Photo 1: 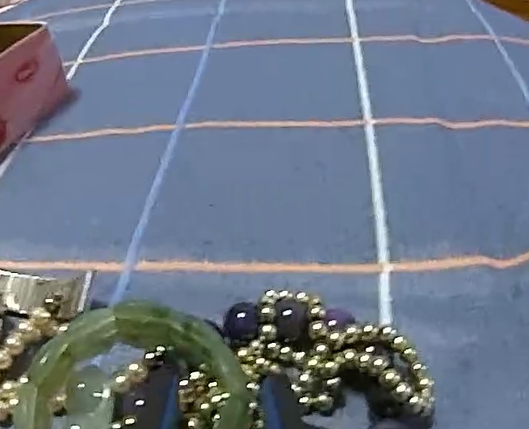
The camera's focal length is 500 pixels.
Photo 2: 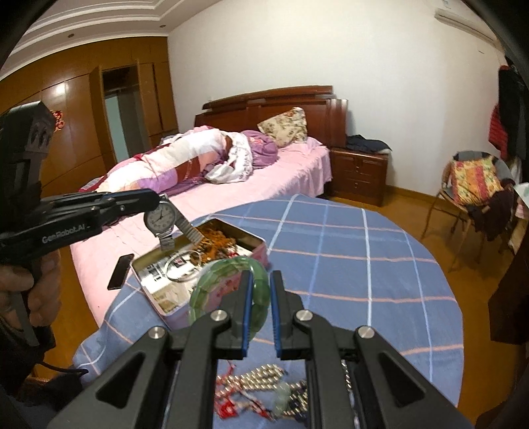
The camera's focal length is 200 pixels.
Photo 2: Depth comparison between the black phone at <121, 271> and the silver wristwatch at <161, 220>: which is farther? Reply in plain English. The farther one is the black phone.
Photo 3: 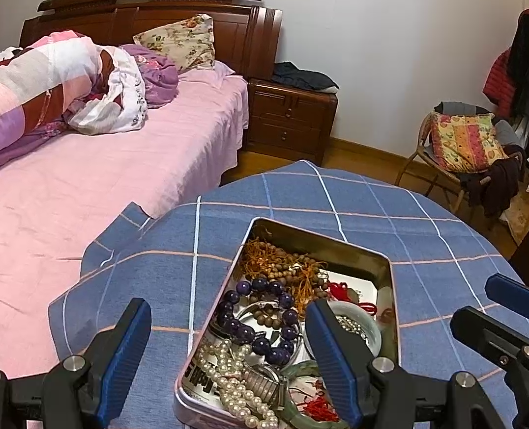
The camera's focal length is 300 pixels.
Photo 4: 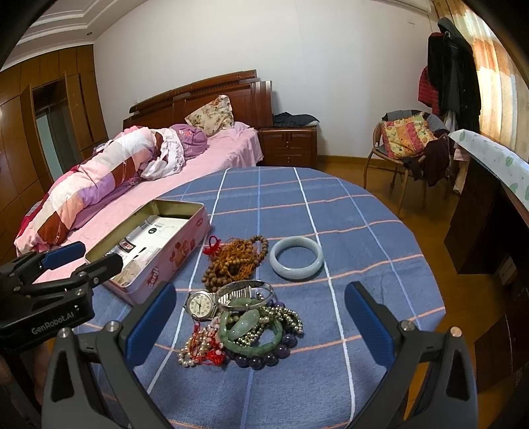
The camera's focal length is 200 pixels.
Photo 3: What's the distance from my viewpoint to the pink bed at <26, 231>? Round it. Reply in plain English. Maybe 45 cm.
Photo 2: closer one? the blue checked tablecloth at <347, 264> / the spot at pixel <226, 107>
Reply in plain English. The closer one is the blue checked tablecloth at <347, 264>.
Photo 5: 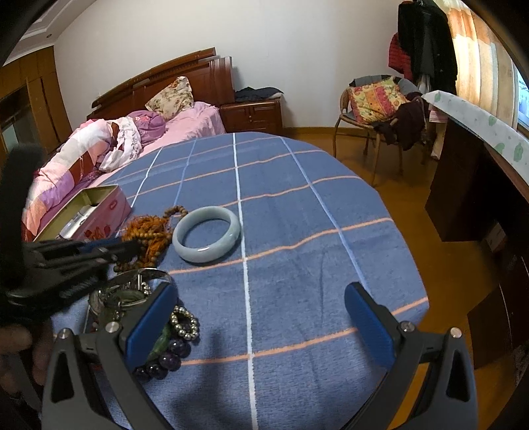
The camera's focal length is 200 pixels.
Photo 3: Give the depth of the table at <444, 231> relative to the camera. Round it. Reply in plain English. 43 cm from the camera.
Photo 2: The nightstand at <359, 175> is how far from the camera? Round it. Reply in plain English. That's 157 cm.
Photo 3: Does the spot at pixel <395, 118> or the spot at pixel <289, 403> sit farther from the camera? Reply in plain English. The spot at pixel <395, 118> is further away.
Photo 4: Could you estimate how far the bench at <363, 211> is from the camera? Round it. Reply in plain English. Roughly 33 cm from the viewpoint.
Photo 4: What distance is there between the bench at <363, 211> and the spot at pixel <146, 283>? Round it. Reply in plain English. Just about 36 cm.
